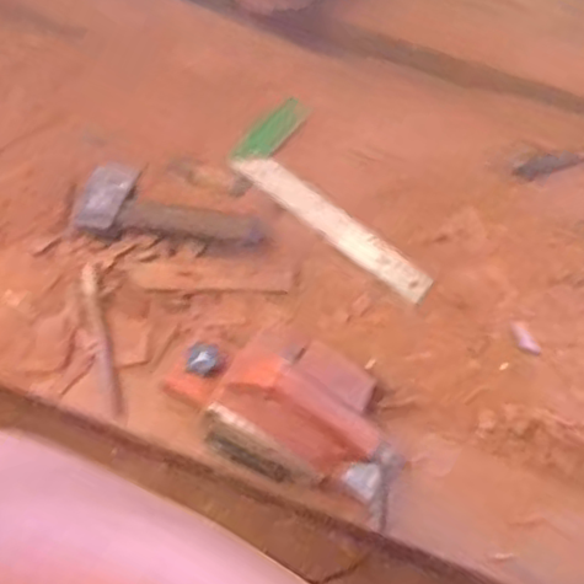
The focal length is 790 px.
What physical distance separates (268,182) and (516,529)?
1.688ft

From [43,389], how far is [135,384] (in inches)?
4.11

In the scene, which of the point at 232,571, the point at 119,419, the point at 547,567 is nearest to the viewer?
the point at 232,571

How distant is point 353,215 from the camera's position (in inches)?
39.93

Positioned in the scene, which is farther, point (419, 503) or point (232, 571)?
point (419, 503)

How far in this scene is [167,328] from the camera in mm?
983

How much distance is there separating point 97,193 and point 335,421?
465 mm

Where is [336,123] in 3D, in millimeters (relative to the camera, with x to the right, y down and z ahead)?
(64, -235, 1068)

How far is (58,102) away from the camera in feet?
3.696

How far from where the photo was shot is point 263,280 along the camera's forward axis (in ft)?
3.226

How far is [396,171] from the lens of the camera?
1038 mm

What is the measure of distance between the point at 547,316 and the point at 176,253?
18.66 inches

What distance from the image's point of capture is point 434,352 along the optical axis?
950 mm

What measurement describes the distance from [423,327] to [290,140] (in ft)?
1.031

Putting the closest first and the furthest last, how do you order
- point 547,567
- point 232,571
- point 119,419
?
point 232,571 → point 547,567 → point 119,419

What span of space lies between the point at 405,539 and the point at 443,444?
11.2 cm

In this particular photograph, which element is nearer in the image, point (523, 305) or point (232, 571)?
point (232, 571)

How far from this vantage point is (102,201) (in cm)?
104.0

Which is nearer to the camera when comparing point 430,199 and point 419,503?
point 419,503

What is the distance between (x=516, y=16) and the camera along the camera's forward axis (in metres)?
1.216

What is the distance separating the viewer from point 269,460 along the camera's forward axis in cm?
86.1

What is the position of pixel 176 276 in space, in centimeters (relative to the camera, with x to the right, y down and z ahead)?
(-14.0, -2.3, 99.3)

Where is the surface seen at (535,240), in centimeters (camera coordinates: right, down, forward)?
(31.5, -6.7, 98.7)
